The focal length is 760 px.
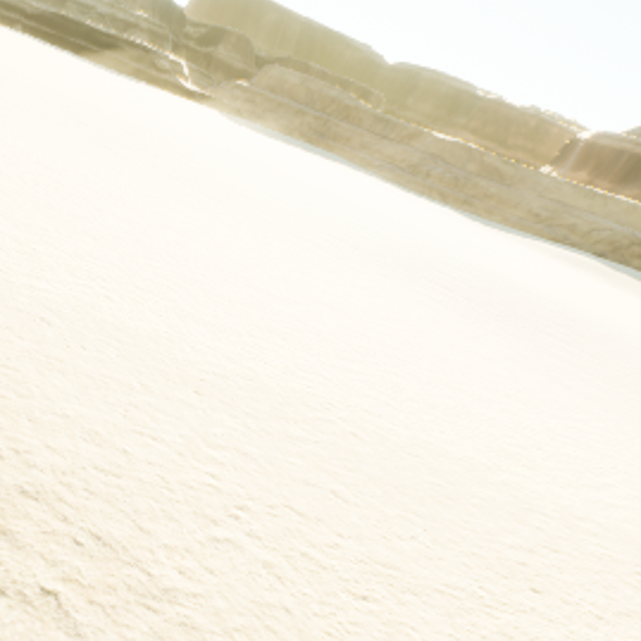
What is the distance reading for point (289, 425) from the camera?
30.1ft

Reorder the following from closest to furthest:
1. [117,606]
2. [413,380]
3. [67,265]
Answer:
[117,606] < [67,265] < [413,380]

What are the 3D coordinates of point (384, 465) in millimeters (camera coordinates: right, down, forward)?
(613, 1572, 9429)

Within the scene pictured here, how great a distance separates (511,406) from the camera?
1491 centimetres

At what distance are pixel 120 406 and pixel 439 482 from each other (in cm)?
405

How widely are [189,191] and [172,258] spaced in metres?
9.29

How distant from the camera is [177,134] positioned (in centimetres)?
4144

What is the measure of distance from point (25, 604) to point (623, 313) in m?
46.7

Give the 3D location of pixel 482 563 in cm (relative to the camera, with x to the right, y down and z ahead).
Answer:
(141, 223, 830)

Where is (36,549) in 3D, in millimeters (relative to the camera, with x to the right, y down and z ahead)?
(-1897, 1507, 5069)

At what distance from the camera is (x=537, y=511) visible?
10426 mm

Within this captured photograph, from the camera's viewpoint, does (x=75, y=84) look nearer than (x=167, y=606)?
No

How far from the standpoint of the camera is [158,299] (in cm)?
1134

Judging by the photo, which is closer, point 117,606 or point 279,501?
point 117,606

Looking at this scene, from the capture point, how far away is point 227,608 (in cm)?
559

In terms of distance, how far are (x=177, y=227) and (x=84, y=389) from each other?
9919mm

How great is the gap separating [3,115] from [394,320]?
43.9 ft

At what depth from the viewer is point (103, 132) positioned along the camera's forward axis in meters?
28.2

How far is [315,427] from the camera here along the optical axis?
31.2 ft

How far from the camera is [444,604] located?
7.19m

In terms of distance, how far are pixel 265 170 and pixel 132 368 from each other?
115ft

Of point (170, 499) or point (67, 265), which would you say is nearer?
point (170, 499)

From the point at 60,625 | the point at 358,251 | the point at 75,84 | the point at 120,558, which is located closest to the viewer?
the point at 60,625
